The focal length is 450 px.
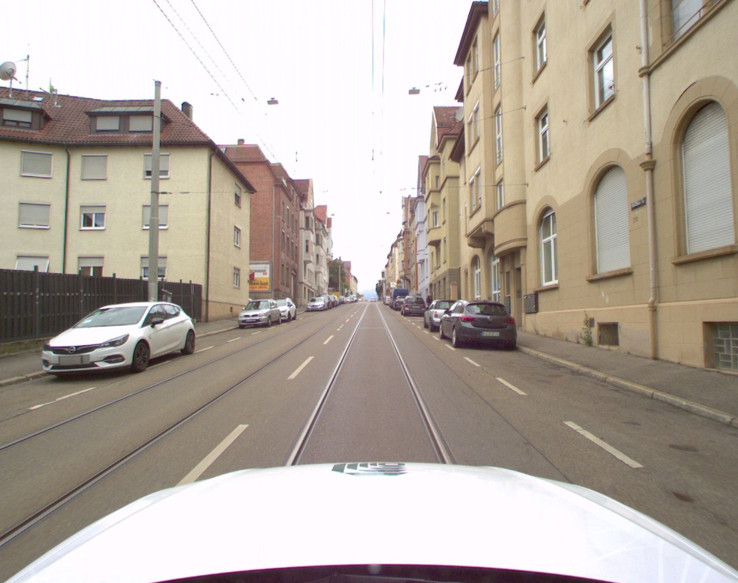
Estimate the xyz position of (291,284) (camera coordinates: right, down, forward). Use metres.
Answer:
(-8.64, -0.79, 49.81)

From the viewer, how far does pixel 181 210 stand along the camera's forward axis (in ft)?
79.6

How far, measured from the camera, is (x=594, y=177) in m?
12.1

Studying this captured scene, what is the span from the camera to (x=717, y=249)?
7.71 metres

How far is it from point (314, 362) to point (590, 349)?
23.0 ft

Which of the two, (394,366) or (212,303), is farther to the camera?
(212,303)

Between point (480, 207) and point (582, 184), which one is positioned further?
point (480, 207)

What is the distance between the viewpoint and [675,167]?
8.97 metres

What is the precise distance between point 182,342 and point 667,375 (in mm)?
10568

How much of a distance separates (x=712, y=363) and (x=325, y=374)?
7023 mm

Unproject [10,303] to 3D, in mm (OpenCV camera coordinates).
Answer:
(-9024, 288, 11121)

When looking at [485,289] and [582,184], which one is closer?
[582,184]

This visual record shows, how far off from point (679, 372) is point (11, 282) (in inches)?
590

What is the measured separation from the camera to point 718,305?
768 centimetres

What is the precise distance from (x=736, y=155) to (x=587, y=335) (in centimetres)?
592

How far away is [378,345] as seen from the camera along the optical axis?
13822 mm

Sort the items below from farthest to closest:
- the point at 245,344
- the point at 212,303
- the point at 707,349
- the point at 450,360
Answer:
the point at 212,303 > the point at 245,344 > the point at 450,360 > the point at 707,349

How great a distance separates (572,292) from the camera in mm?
13428

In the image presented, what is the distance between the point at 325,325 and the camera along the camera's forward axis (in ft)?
75.7

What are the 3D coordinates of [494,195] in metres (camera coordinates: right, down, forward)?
(5.55, -4.18, 19.75)

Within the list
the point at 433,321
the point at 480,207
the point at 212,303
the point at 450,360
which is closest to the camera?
the point at 450,360

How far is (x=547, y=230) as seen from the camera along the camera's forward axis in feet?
53.8

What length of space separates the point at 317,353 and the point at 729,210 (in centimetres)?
917
